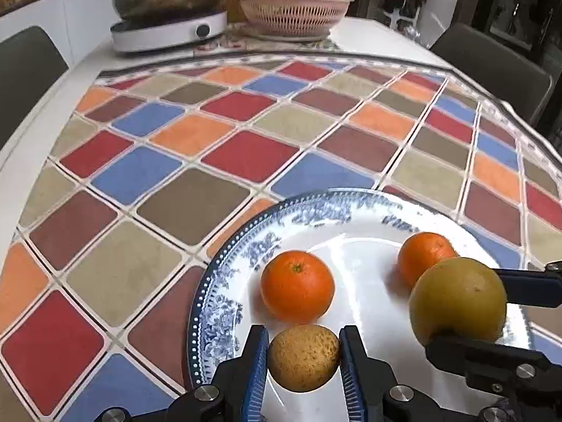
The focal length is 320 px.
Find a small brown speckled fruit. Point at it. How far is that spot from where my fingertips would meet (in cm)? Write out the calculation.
Where the fingertips would meet: pixel (302, 337), depth ≈ 13.1 cm
Small brown speckled fruit: pixel (304, 358), depth ≈ 10.0 cm
Ahead = object depth - fingertip depth = 10.0 - 13.1 = -3.1 cm
Right of the fingertips ≈ 0.0 cm
Down from the fingertips ≈ -0.1 cm
Total distance = √(ahead² + right² + down²) = √((-3.1)² + 0.0² + (-0.1)²) = 3.1 cm
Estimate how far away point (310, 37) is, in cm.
52.6
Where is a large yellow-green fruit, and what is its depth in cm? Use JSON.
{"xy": [458, 300], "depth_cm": 11.9}
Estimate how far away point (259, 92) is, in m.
0.35
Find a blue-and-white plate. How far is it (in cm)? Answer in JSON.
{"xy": [225, 296], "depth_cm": 17.3}
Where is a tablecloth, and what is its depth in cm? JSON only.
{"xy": [229, 137], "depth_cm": 28.6}
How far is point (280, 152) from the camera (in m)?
0.28
